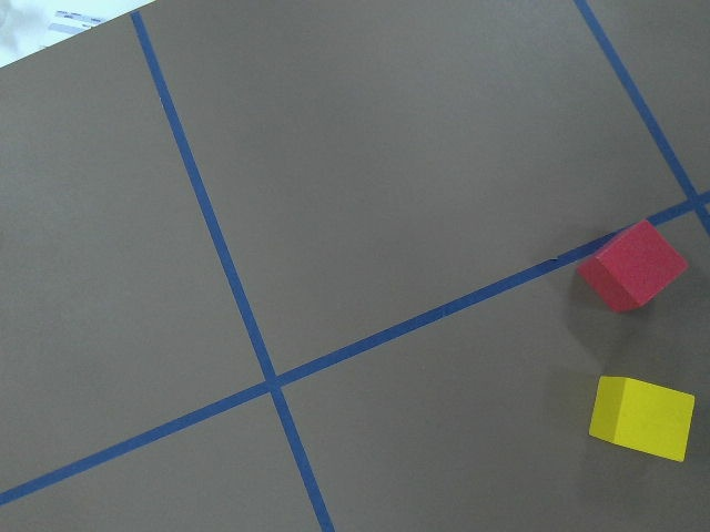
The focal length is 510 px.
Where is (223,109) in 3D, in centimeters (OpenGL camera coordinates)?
(-12.6, 15.3, -49.5)

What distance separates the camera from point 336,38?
0.499 meters

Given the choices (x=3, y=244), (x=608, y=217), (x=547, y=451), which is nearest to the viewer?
(x=547, y=451)

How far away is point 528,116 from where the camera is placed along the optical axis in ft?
1.551

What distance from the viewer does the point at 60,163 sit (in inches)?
19.57

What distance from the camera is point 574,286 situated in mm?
444

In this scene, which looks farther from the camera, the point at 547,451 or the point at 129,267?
the point at 129,267

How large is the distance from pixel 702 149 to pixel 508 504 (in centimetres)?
35.4

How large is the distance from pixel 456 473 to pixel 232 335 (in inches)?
8.84

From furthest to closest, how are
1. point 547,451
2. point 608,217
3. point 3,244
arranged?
point 3,244
point 608,217
point 547,451

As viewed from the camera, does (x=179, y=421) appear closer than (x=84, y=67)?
Yes

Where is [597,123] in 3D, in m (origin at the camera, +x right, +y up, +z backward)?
(0.220, 0.132, -0.467)

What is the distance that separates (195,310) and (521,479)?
0.313 metres

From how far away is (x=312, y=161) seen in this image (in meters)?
0.480

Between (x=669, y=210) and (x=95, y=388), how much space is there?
1.739ft

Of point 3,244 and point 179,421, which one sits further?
point 3,244

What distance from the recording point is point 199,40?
1.670 feet

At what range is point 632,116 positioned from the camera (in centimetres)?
46.6

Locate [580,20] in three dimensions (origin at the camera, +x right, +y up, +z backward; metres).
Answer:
(0.213, 0.234, -0.485)

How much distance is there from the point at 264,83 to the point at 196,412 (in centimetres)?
31.2

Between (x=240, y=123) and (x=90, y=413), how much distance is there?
297 millimetres

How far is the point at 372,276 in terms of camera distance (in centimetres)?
45.8

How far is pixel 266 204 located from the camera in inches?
18.73
